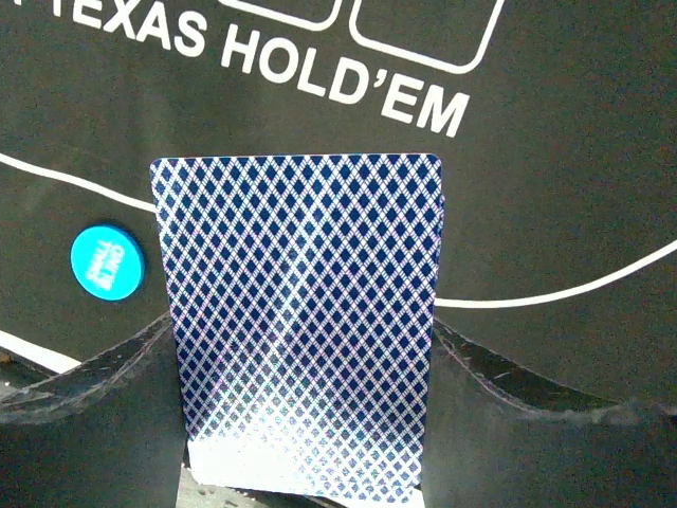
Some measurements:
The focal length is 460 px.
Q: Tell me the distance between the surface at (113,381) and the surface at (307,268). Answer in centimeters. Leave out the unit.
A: 4.6
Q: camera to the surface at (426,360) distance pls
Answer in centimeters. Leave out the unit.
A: 10.9
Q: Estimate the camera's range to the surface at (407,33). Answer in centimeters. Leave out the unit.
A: 24.1
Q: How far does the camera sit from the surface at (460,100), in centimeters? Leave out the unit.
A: 24.8
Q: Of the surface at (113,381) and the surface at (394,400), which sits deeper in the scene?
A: surface at (394,400)
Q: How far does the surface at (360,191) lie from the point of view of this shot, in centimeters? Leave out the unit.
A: 10.0
